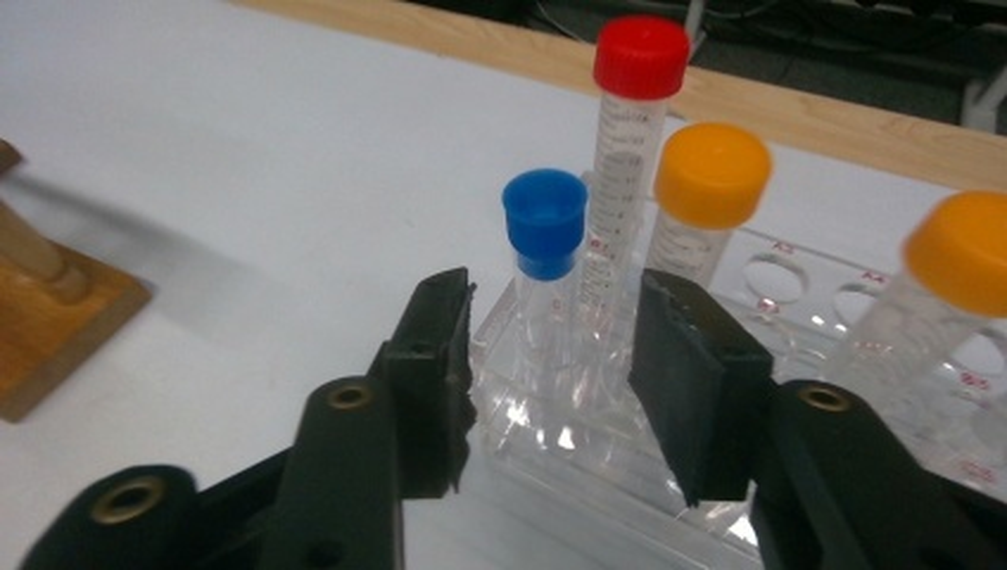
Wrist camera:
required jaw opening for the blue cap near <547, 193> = 0.6 inches
